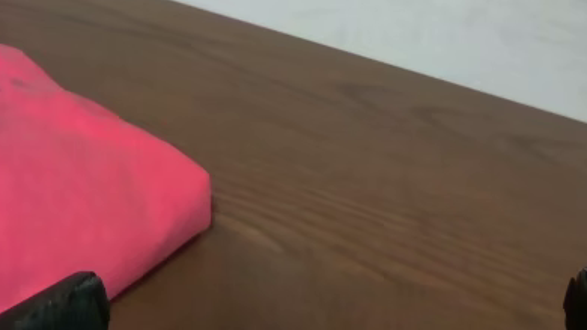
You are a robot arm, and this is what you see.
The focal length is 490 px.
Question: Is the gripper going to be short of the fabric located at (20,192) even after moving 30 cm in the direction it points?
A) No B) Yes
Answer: A

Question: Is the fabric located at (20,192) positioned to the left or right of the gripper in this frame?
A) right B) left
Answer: B

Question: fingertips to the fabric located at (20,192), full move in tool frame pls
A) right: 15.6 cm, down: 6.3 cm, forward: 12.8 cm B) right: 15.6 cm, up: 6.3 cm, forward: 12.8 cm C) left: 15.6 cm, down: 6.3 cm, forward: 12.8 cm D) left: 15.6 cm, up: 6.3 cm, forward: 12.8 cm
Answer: C

